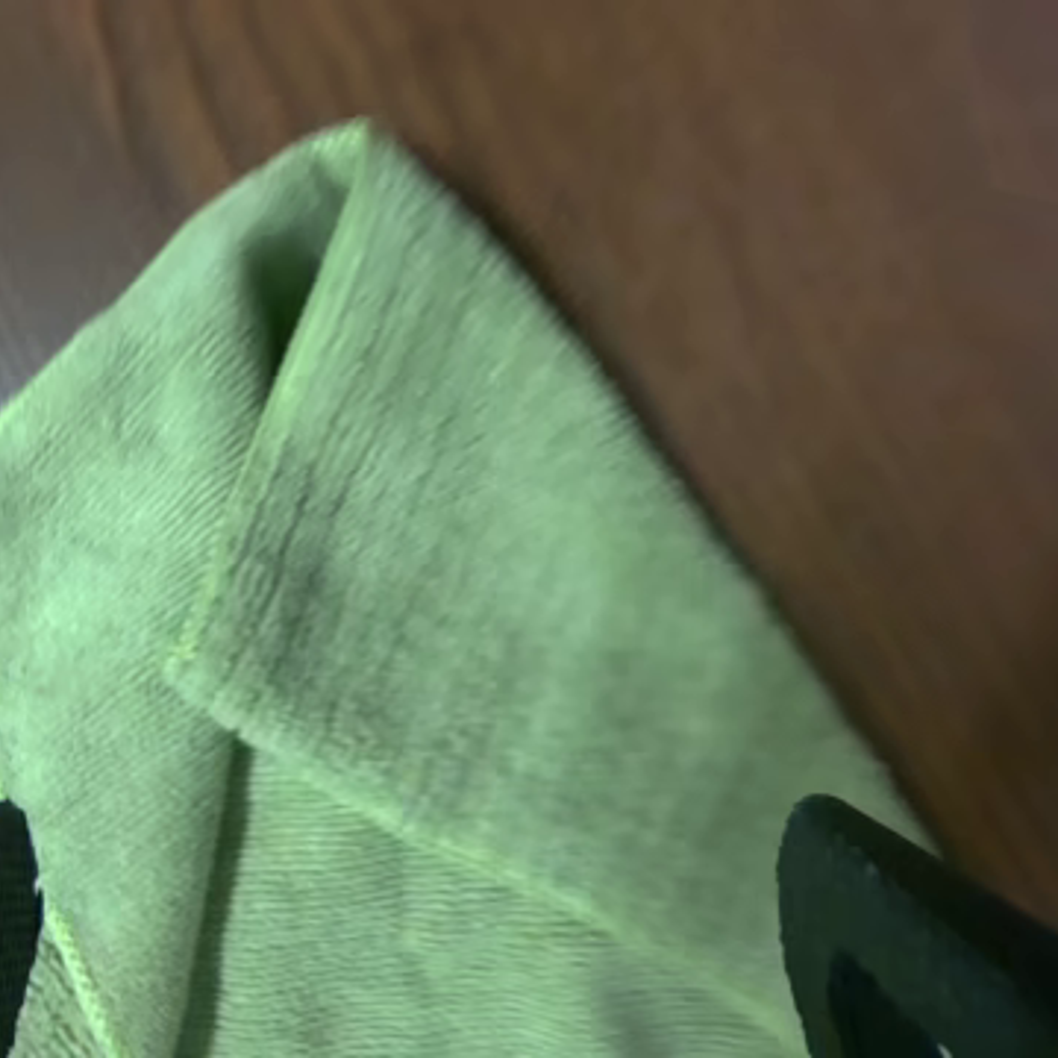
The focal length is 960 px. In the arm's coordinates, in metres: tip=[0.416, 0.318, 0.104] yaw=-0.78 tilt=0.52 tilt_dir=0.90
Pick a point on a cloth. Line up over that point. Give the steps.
Cloth: at (315, 601)
Going straight down, the gripper lands at: (426, 733)
Gap right in the image ≈ -0.022 m
Gap up in the image ≈ 0.028 m
Image right, in the arm's axes = (cos(yaw), sin(yaw)) = (cos(-0.78), sin(-0.78)) = (0.711, -0.703)
Image up, in the arm's axes = (-sin(yaw), cos(yaw)) = (0.703, 0.711)
Move = gap right · image right + gap up · image up = -0.022 · (0.711, -0.703) + 0.028 · (0.703, 0.711) = (0.004, 0.035) m
New position = tip + move = (0.416, 0.318) + (0.004, 0.035) = (0.420, 0.353) m
Length of the move = √(0.004² + 0.035²) = 0.035 m
Lined up before the move (within 0.02 m)? 0.035 ≥ 0.02, so no
